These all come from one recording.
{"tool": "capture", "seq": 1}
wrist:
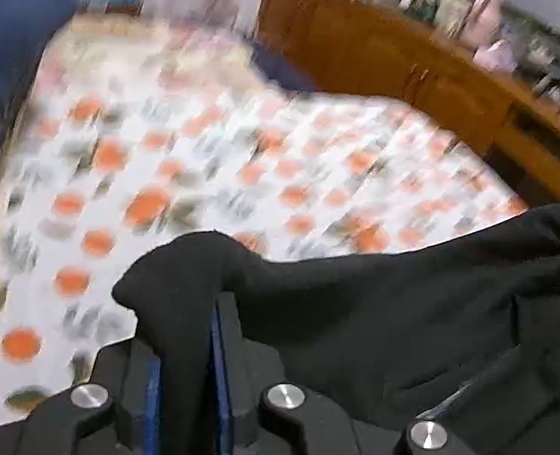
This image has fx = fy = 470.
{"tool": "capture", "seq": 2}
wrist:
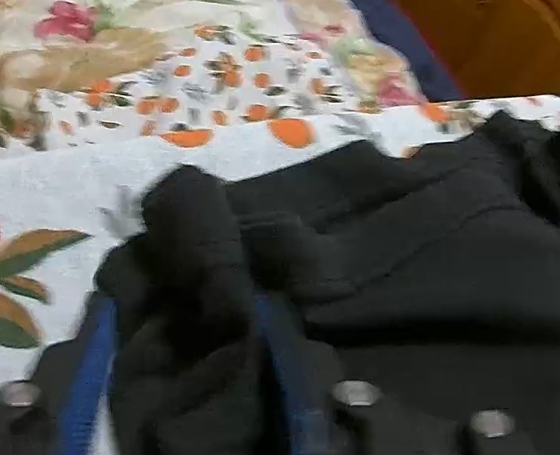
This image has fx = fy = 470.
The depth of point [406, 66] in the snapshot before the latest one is 1.651 m.
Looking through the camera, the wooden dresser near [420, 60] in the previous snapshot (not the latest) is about 1.592 m away.
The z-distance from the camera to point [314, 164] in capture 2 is 0.171 m.
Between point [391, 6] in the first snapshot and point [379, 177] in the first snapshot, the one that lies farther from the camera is point [391, 6] in the first snapshot.
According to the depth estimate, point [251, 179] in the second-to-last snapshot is 0.398 m from the camera.
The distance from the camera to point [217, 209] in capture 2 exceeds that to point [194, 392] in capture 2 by 0.023 m.
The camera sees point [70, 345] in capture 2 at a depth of 0.093 m.
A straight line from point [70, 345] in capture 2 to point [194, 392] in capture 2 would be 0.034 m long.
